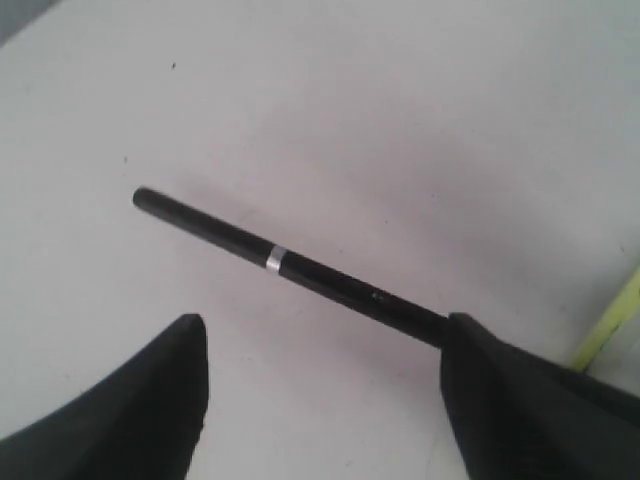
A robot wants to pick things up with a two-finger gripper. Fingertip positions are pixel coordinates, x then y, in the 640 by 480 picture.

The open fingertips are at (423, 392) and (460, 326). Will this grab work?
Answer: No

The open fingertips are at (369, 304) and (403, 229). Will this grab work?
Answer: No

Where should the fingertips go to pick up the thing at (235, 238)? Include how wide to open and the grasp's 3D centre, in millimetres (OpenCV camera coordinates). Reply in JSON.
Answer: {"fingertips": [[269, 308], [304, 234]], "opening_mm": 33, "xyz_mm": [-13, 21, 197]}

